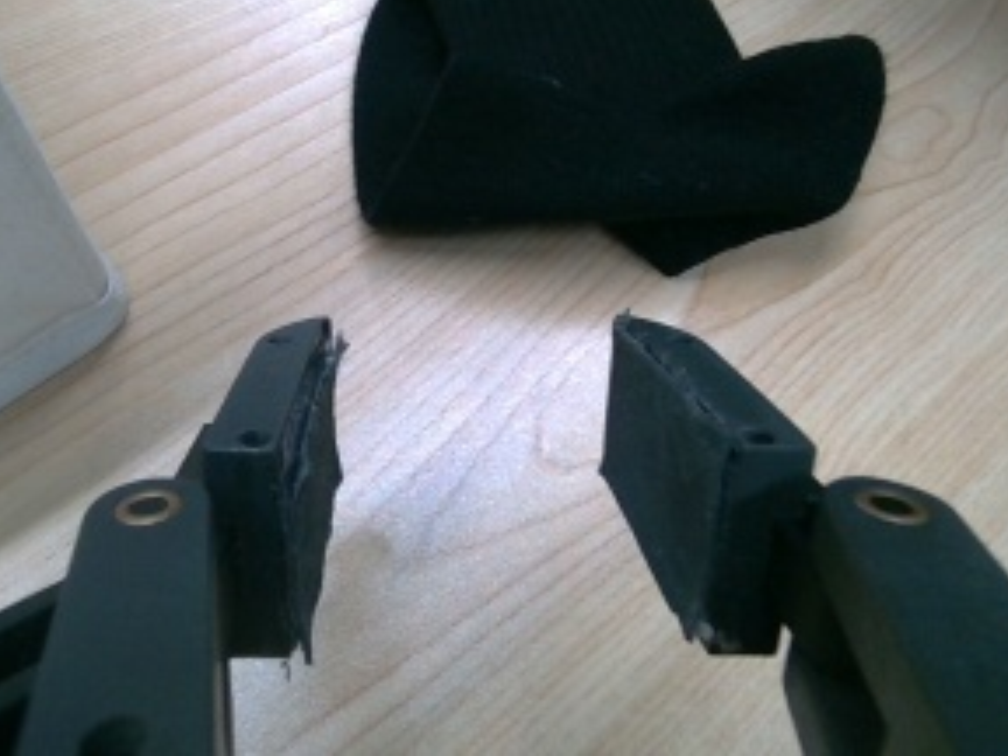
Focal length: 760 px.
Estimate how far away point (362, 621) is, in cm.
12.6
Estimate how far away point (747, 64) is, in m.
0.175
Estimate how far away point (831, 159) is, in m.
0.170
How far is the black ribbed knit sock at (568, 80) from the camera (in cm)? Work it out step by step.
Actual size ≈ 12.2 cm
Edges: (361, 48), (872, 129)
Size in the image = sqrt((872 - 361)^2 + (129 - 48)^2) = 517 px
Depth = focal length * actual size / size in the image = 760 * 12.2 / 517 = 17.9 cm
